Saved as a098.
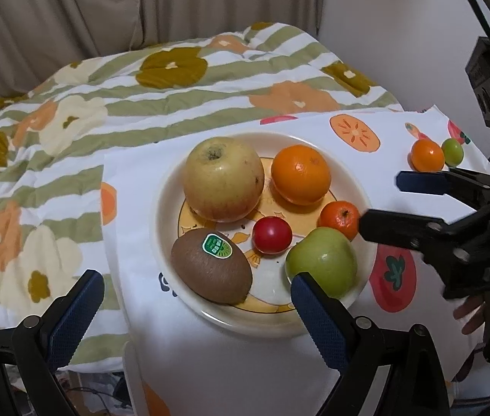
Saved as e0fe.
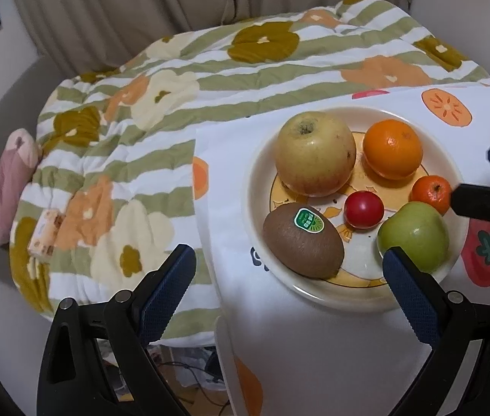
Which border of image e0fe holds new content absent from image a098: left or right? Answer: Left
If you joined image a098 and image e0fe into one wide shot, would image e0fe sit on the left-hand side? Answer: Yes
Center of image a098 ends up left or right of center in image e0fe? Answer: Right
